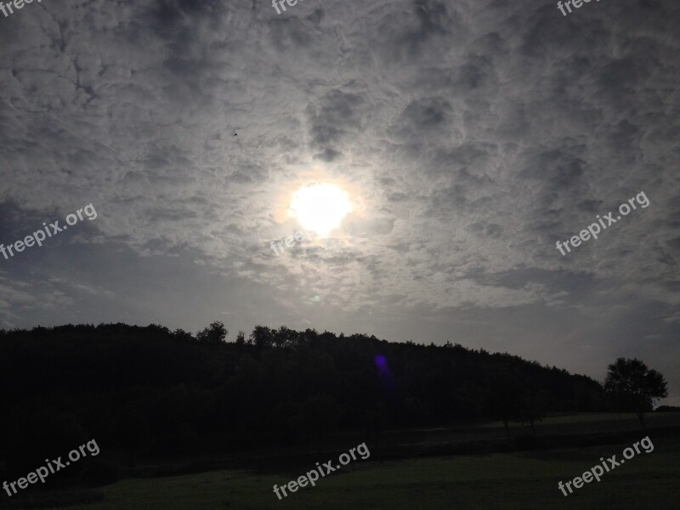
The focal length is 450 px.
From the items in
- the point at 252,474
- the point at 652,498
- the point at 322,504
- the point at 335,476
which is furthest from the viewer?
the point at 252,474

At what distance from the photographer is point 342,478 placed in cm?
4997

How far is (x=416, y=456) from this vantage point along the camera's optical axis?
71.4 meters

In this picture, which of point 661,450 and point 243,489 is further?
point 661,450

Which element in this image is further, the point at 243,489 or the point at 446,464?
the point at 446,464

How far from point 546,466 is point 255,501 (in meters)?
31.0

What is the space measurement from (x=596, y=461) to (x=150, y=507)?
44.9m

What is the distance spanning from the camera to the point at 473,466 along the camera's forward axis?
175 ft

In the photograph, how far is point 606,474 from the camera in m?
38.6

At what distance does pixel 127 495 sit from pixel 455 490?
113ft

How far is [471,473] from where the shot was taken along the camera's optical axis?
4662 cm

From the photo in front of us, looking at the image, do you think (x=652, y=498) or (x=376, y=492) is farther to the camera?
(x=376, y=492)

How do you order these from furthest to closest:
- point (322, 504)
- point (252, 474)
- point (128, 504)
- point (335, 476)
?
point (252, 474), point (335, 476), point (128, 504), point (322, 504)

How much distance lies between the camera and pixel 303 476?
53.3 metres

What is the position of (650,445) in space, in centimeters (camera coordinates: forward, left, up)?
(5950, -4068, -2499)

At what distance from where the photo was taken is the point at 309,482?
4828cm

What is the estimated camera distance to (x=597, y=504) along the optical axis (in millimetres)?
27562

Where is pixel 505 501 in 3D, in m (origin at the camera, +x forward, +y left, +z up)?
(30.05, -10.93, -16.33)

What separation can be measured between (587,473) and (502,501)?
1374 centimetres

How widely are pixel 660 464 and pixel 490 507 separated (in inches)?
980

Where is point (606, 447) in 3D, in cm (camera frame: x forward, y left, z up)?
(6341, -3718, -2686)

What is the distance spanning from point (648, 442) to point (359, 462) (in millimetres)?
40154
